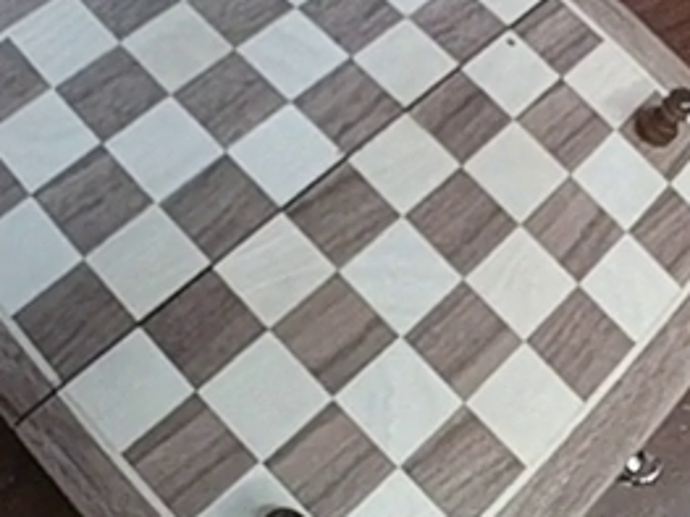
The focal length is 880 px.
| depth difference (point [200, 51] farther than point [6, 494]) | 42 mm |
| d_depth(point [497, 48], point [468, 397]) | 51 mm |
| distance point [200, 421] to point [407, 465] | 66 mm |
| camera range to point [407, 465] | 273 mm |
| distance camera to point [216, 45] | 315 mm |
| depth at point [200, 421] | 267 mm |
